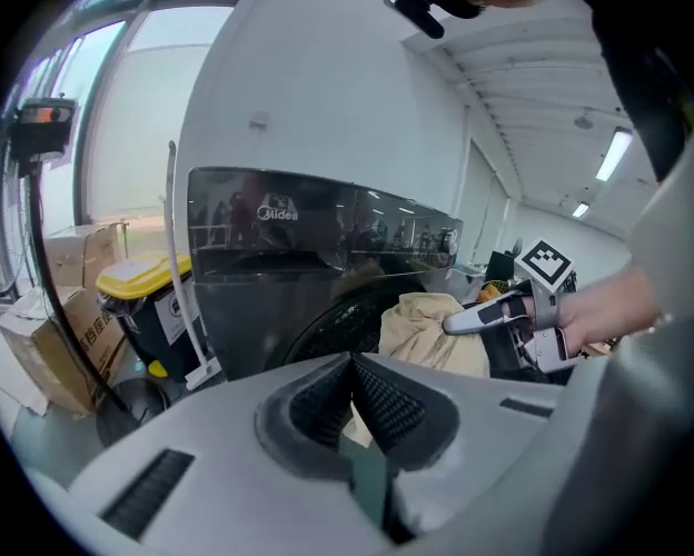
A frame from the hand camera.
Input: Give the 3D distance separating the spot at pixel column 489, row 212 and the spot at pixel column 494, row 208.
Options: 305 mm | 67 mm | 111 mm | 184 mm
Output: 305 mm
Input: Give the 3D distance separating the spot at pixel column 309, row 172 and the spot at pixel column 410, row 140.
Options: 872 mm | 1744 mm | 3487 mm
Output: 872 mm
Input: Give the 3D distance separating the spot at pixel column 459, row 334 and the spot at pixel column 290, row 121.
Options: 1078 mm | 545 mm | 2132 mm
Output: 1078 mm
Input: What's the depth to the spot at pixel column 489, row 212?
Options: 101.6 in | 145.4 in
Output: 101.6 in
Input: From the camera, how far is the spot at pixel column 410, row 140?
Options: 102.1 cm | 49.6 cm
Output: 102.1 cm
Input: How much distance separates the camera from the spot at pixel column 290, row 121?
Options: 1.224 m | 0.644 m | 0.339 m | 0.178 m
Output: 0.644 m
